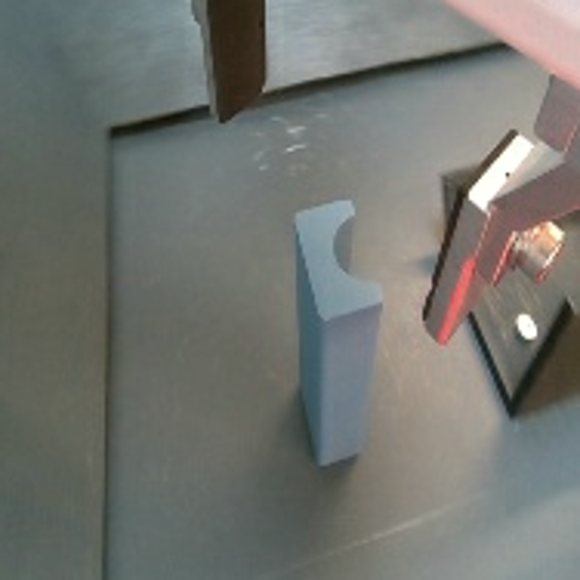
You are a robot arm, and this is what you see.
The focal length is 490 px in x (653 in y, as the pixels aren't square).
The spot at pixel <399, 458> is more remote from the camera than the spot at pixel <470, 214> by 140 mm.
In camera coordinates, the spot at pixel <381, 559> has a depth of 223 mm.
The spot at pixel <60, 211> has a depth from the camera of 286 mm.
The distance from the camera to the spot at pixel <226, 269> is 301 mm.
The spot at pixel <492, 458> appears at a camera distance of 242 mm.
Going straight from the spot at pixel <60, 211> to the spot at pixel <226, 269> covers 101 mm.
